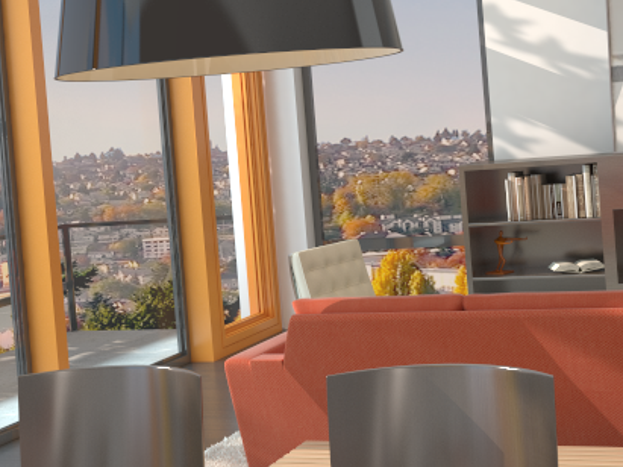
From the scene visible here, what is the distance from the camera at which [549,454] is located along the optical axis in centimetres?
272

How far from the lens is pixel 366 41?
1992 millimetres

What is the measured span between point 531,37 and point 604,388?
16.9ft

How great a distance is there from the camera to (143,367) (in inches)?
124

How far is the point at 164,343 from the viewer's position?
28.5 feet

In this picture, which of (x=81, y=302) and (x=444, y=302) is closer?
(x=444, y=302)

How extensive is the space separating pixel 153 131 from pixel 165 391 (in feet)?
18.7

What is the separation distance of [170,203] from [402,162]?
1.96m

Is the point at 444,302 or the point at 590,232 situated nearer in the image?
the point at 444,302

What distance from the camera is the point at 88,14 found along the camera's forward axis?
1.98m

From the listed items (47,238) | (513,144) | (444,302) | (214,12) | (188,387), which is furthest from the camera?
(513,144)

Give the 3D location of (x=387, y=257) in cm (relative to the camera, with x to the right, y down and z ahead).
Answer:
(56, 17, 1005)

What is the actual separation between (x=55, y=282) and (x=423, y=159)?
3630 mm

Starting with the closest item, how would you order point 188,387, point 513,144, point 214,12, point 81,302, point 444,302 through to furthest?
point 214,12
point 188,387
point 444,302
point 81,302
point 513,144

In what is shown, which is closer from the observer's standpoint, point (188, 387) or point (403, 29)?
point (188, 387)

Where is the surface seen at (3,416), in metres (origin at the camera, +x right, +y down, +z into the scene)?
(-1.60, 0.95, 6.92)

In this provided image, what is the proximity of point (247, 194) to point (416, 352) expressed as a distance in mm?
5106

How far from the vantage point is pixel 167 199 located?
29.0 feet

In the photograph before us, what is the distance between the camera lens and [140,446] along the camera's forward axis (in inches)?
124

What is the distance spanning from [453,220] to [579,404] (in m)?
5.15

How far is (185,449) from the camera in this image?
304 cm

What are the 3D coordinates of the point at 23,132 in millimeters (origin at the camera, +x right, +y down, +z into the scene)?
(-1526, -533, 7019)

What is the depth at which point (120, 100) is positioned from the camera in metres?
8.27
